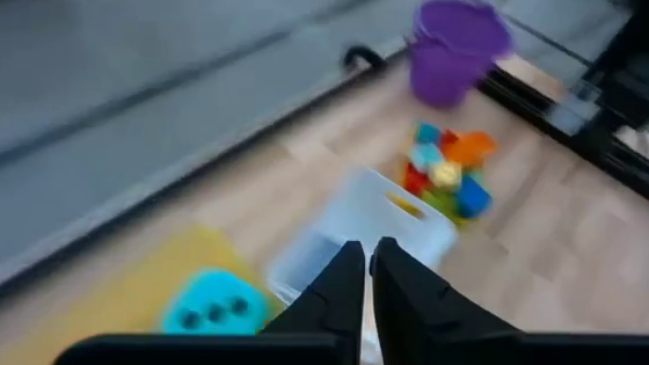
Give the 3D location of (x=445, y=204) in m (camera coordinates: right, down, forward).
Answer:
(0.147, 0.027, 0.451)

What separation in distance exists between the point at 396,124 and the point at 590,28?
2965 mm

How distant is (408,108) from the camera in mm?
661

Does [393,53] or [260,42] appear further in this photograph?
[260,42]

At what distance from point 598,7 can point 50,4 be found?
3.773m

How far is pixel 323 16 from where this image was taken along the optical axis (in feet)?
7.693

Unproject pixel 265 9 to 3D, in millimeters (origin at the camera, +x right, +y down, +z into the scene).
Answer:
(-356, -1050, 2298)

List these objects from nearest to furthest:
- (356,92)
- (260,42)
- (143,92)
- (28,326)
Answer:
(28,326)
(356,92)
(143,92)
(260,42)

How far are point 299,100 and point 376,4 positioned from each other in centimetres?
221.5

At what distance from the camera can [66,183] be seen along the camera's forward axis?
142.6 centimetres

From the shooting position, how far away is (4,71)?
1.721m

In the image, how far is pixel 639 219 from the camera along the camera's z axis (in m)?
0.582

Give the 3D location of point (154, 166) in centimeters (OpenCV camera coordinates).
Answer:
(-68.5, -6.5, 152.6)

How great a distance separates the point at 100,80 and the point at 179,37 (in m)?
0.481

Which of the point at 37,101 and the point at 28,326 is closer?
the point at 28,326

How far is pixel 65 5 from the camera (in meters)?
2.065

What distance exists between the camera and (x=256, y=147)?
561 millimetres

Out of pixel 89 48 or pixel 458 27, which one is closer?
pixel 458 27

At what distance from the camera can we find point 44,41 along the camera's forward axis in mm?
1876

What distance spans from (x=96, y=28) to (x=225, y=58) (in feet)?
2.271

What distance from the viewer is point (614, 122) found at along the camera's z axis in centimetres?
60.6

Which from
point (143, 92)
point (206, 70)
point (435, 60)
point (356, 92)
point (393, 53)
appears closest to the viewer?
point (435, 60)

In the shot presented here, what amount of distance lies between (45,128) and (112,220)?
146.1 cm
